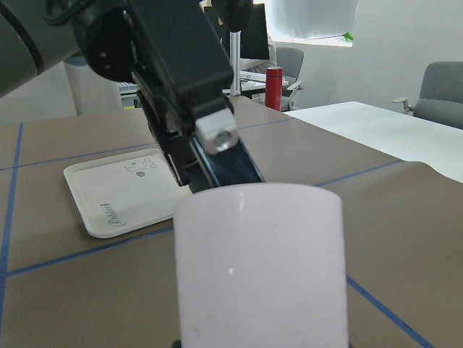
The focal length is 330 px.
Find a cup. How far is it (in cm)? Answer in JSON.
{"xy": [259, 246], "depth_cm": 13.1}
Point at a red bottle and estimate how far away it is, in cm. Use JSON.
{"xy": [273, 81], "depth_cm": 128.3}
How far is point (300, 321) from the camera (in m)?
0.130
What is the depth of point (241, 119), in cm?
109.7
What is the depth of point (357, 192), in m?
0.644
